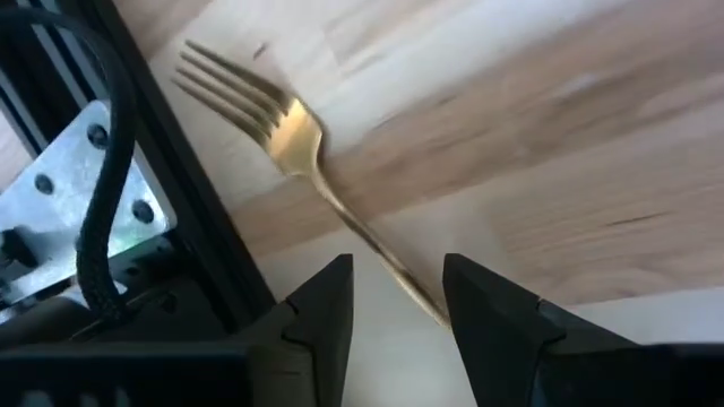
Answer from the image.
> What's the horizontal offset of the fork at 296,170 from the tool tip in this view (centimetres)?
4 cm left, roughly.
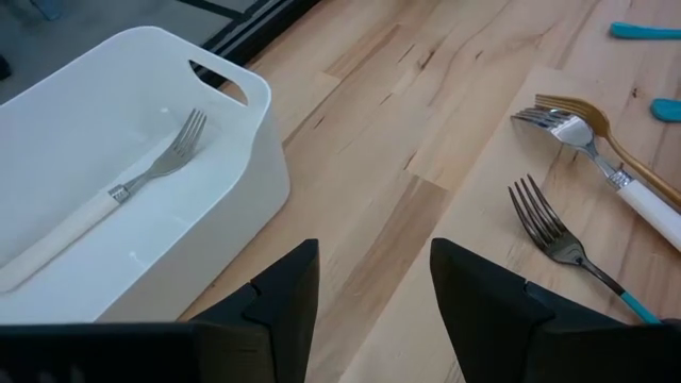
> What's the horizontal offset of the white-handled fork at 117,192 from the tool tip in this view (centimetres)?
17 cm left, roughly.
